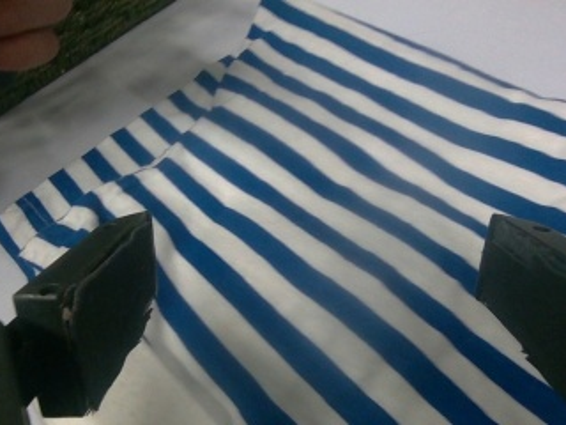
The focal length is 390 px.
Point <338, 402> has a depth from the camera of 0.112 m.
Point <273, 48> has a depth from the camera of 0.200 m.
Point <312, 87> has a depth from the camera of 0.183 m.
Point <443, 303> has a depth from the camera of 0.123 m.
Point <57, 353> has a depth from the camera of 0.062 m.
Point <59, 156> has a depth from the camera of 0.213 m.
